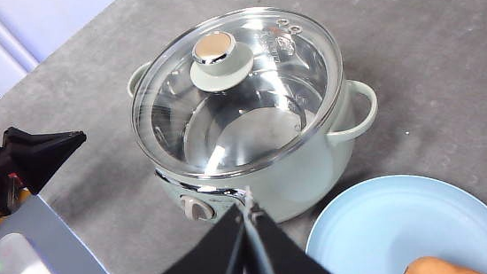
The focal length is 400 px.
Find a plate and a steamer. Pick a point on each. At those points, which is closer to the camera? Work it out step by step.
Plate: at (381, 223), depth ≈ 43.5 cm
Steamer: at (310, 162), depth ≈ 39.4 cm
Compare the depths: 39.4 < 43.5
Closer to the camera: steamer
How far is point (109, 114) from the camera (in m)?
0.670
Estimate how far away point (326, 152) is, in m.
0.400
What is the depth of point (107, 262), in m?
0.511
